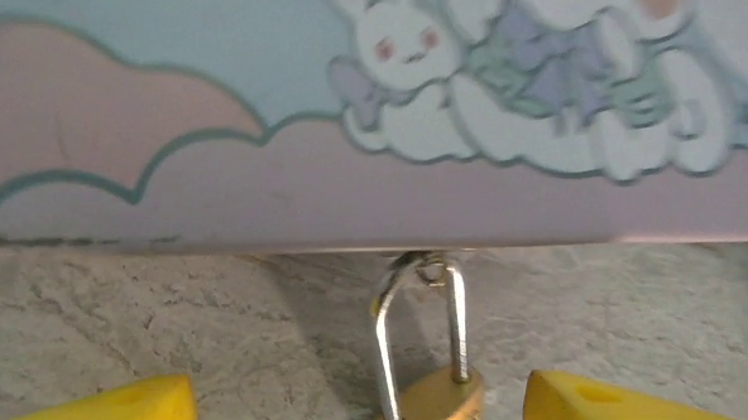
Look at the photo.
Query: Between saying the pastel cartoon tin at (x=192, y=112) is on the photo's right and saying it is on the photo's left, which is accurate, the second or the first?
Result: The second
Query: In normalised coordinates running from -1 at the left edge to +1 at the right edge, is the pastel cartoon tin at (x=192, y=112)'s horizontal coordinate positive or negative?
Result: Negative
